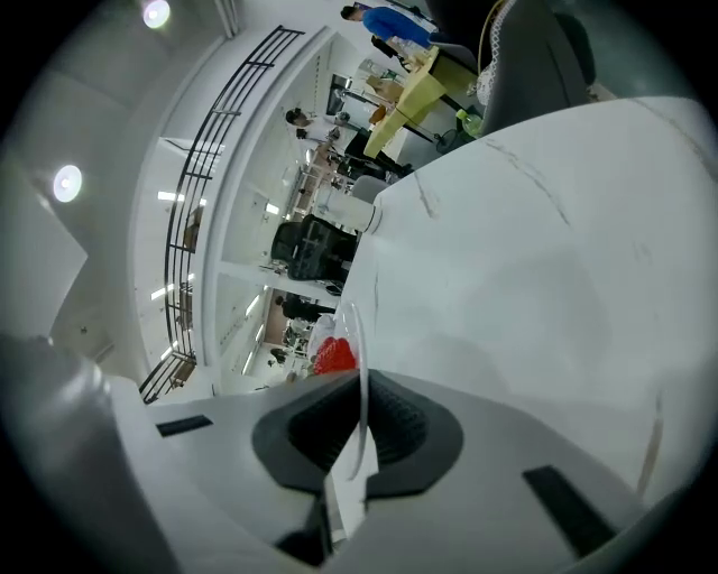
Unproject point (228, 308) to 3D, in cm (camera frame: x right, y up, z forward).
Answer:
(-318.4, -52.2, 340.5)

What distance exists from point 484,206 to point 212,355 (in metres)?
4.655

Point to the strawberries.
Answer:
(333, 354)

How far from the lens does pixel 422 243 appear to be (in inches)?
9.81

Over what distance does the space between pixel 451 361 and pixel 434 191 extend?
25.6 cm

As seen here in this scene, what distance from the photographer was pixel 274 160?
3.068 metres

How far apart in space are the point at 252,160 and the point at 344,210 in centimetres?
323.7

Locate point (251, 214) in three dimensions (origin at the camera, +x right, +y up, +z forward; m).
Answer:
(-2.406, 1.575, 3.153)

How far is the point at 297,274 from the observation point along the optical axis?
4.027 feet

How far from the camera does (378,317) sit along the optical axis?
0.315 meters

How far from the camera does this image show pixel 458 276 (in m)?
0.170

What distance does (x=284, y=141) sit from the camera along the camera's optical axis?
3030 mm

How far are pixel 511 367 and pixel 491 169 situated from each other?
0.207 m

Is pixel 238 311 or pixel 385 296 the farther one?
pixel 238 311

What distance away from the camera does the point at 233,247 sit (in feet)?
9.196

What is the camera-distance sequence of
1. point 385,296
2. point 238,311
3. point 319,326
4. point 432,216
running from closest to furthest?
point 432,216 < point 385,296 < point 319,326 < point 238,311

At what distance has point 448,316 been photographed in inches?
6.64

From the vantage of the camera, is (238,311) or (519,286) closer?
(519,286)
